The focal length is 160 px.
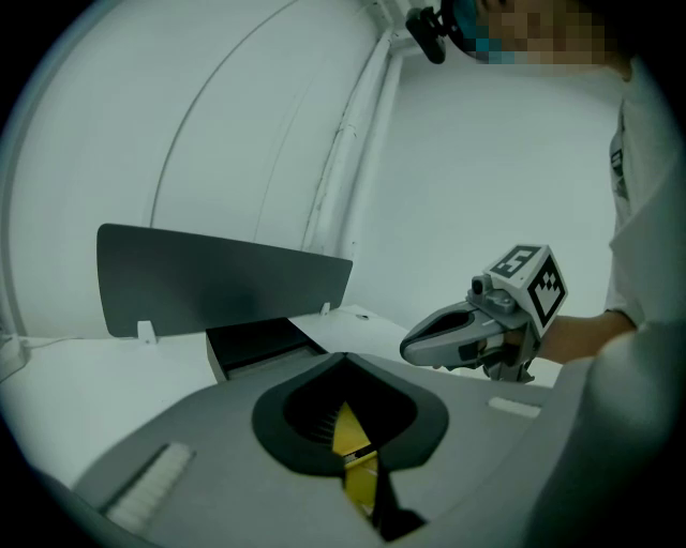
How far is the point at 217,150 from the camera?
0.306 m

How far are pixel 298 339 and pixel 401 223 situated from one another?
0.737 m

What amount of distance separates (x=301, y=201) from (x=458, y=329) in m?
0.625

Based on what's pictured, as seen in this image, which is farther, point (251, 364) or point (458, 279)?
point (458, 279)

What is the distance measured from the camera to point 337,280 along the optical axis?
2.255 ft

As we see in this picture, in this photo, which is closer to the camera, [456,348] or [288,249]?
[456,348]

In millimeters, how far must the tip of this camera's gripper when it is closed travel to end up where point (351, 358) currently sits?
12

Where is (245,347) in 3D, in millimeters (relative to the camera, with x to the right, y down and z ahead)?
(-184, 139, 262)

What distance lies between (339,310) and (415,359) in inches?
25.39

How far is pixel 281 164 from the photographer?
0.470 meters

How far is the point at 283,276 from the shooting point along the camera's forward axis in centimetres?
47.2

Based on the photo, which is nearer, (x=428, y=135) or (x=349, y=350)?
(x=349, y=350)

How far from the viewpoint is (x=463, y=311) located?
6.52 inches

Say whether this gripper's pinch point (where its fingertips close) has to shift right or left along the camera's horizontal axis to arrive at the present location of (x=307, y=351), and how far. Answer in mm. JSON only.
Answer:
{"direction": "left", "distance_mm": 90}

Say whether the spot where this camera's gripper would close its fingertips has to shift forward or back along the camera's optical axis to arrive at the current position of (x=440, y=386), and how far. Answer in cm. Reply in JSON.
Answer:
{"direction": "back", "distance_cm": 6.0}

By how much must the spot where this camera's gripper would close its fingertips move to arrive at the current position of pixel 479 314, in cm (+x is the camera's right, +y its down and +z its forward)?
(14.1, -0.9, 3.5)

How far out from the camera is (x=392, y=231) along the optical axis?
823 mm

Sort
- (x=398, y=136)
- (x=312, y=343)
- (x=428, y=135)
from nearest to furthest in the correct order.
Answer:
(x=312, y=343) < (x=428, y=135) < (x=398, y=136)

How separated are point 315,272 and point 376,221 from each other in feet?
1.634

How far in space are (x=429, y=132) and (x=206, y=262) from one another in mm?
1206

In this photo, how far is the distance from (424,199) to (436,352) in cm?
82.4

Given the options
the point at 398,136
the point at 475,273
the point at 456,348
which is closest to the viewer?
the point at 456,348

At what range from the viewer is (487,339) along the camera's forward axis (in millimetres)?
117

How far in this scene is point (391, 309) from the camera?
0.834 m

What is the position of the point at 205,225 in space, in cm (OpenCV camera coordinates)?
(-38.2, -13.4, 35.6)

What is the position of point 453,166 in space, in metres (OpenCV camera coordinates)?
(0.574, -0.563, 0.659)

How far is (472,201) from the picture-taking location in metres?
0.634
